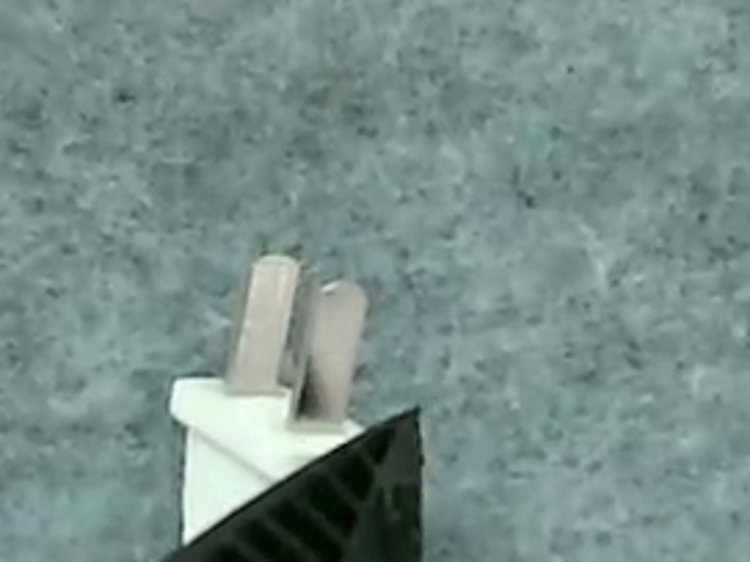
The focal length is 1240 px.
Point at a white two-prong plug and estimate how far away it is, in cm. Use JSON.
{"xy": [255, 420], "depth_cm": 12.5}
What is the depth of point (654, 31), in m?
0.14
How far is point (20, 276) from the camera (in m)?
0.14
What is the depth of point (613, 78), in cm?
13.5
